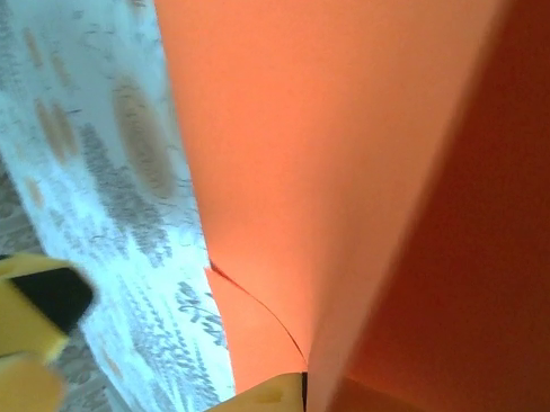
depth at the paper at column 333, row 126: 2.9 inches
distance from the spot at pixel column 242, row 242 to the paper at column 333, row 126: 2.0 inches
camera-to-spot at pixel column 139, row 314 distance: 10.4 inches
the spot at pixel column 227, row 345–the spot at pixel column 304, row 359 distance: 2.2 inches
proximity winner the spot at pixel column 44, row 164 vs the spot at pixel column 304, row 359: the spot at pixel column 304, row 359
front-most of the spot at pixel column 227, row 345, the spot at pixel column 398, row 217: the spot at pixel column 398, row 217
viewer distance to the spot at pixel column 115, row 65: 5.7 inches
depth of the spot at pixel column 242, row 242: 4.6 inches
